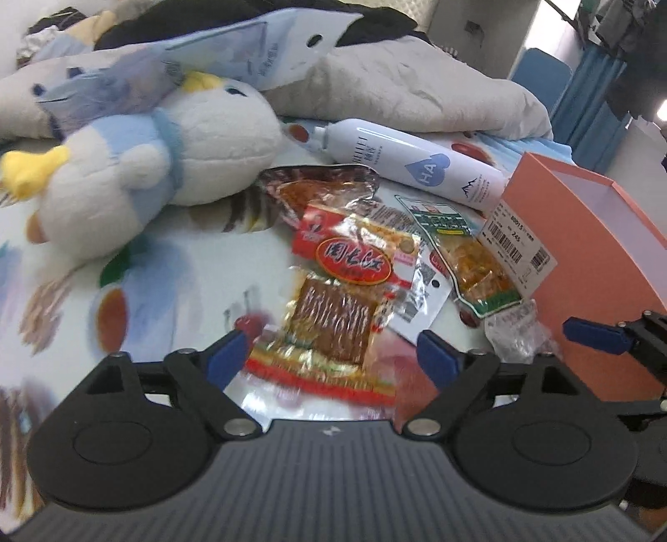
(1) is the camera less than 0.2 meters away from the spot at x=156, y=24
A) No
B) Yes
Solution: A
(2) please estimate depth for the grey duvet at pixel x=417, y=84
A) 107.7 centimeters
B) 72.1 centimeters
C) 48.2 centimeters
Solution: C
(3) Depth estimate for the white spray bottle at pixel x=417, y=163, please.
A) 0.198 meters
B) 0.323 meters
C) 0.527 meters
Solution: B
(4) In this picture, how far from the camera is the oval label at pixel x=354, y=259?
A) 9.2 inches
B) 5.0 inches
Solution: A
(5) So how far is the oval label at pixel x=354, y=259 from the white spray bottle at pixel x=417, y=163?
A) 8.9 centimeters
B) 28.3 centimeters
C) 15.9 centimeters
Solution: C
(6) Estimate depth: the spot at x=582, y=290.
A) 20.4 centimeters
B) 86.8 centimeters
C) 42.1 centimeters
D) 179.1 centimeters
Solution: A
